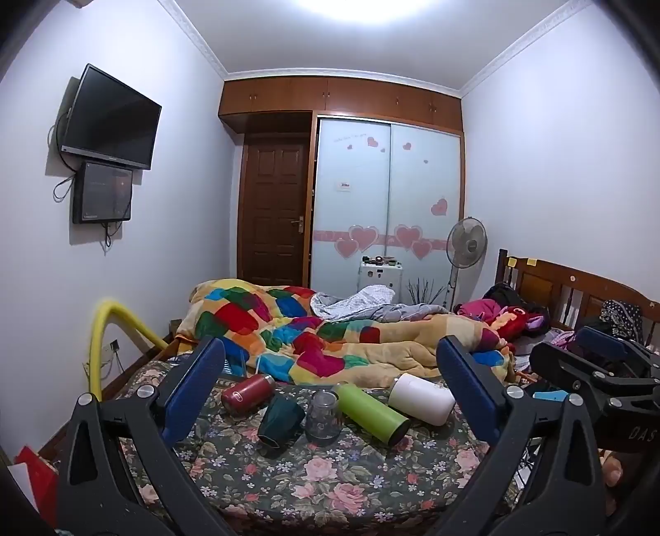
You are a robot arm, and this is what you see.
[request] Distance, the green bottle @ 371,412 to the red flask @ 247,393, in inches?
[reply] 9.9 inches
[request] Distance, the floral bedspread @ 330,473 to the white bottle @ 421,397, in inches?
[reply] 9.0 inches
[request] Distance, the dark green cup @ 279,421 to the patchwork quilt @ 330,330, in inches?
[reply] 25.8 inches
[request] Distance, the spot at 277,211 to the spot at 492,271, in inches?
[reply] 92.7 inches
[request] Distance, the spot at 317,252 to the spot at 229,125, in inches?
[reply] 70.7 inches
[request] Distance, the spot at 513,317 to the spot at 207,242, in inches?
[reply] 101.3 inches
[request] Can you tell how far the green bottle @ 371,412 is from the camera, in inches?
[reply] 16.2 inches
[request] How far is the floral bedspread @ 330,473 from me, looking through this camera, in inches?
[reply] 12.5 inches
